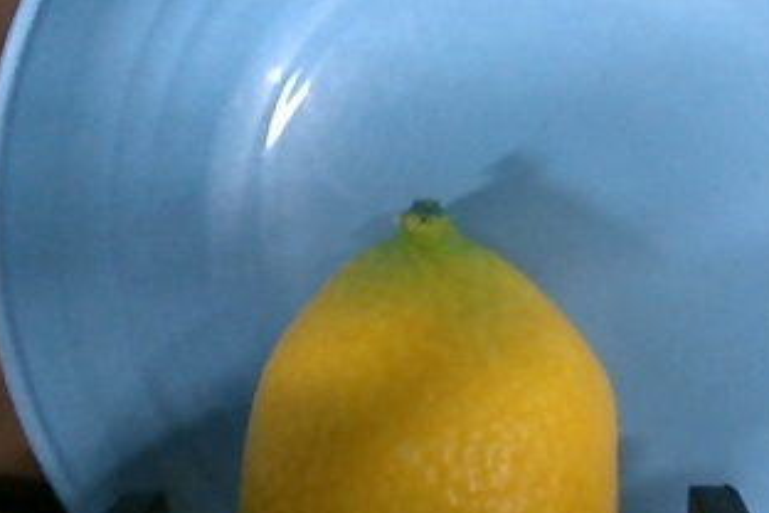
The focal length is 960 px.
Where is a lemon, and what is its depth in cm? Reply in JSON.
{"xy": [430, 462], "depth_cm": 12.0}
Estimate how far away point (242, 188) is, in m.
0.168
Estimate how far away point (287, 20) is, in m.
0.161
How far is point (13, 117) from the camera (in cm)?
15.7
